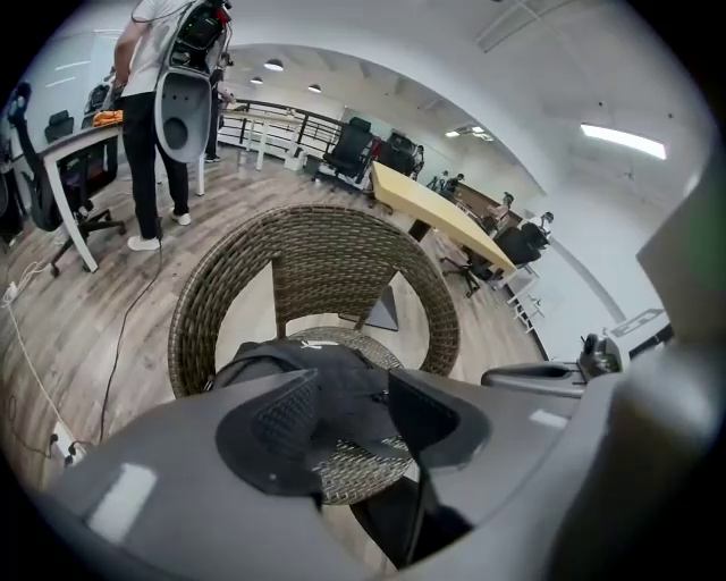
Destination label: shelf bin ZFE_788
Say the depth of the point at (x=464, y=336). I need it in m. Format: JSON -> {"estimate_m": 1.33}
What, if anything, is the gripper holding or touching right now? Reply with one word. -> Bag
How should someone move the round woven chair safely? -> Take the bag off the seat first, then lift the chair by its sturdy frame with both hands.
In terms of distance from the camera, does the point at (x=364, y=333) exceed the bag at (x=330, y=364)? Format: JSON -> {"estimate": true}
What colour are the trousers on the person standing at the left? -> Black
For this image, determine the depth of the point at (x=351, y=184). I need it in m. Format: JSON -> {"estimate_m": 2.93}
Would you say the point at (x=514, y=286) sits under 2 m away from the camera? Format: JSON -> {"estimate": false}
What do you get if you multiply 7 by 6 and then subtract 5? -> 37
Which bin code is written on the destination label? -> ZFE_788
